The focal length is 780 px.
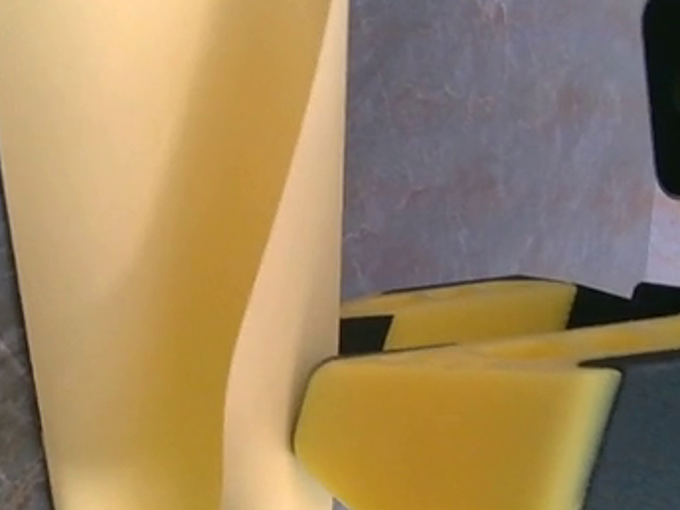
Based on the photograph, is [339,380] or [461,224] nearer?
[339,380]

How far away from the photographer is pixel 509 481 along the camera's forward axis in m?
0.091

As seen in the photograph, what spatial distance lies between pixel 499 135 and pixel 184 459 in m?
0.168

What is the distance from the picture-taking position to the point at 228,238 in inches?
4.89

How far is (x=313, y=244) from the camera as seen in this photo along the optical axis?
129 millimetres

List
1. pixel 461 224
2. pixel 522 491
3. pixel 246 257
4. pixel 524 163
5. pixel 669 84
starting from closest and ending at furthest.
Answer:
pixel 522 491, pixel 246 257, pixel 669 84, pixel 461 224, pixel 524 163

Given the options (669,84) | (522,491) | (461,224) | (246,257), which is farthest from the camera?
(461,224)

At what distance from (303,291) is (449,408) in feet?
0.119

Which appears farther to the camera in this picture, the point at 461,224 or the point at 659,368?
the point at 461,224

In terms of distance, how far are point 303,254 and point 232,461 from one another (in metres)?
0.035

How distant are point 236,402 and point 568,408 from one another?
1.99 inches

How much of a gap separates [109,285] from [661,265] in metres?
0.585

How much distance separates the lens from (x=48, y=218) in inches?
3.75

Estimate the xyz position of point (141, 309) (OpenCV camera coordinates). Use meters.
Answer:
(-0.029, 0.008, 0.110)

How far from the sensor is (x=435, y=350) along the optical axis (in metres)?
0.115

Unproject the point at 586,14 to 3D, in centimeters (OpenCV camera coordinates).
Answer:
(9.9, -9.7, 33.9)

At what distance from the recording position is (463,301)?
0.508ft

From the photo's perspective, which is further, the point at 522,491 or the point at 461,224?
the point at 461,224

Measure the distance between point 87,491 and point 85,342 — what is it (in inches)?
0.84

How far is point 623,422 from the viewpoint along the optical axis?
90 millimetres

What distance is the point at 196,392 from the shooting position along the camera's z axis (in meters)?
0.120

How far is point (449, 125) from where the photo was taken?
21.7cm

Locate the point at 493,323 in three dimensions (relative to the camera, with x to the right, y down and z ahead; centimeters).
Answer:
(2.9, 1.3, 15.4)
